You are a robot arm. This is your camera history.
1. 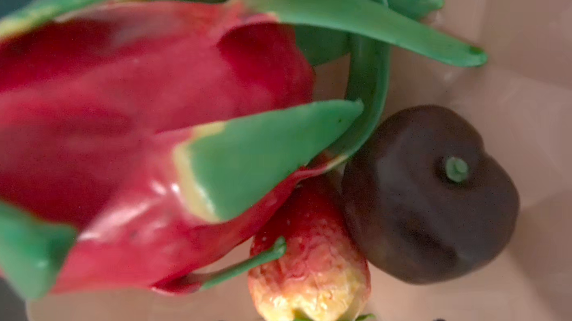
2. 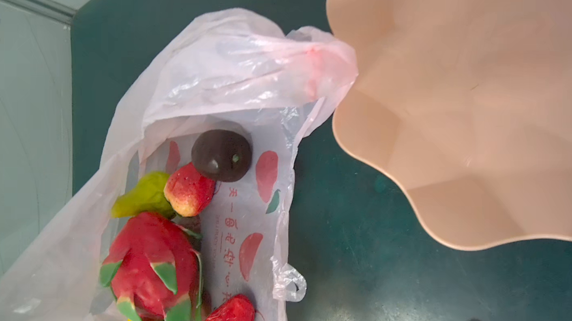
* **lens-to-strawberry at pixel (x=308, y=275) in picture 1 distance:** 108 mm
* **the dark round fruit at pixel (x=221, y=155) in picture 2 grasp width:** 65 mm
